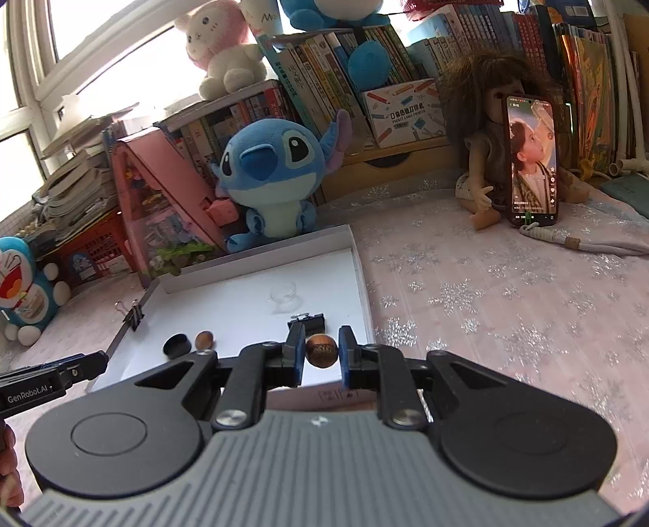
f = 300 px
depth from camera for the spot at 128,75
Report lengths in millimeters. 539 mm
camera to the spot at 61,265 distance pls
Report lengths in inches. 20.5 in
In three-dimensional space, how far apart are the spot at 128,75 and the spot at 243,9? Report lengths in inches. 14.5 in
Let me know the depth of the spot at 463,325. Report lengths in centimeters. 23.2 cm
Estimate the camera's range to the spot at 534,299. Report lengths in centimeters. 22.3 cm
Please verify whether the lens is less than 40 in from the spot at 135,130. yes
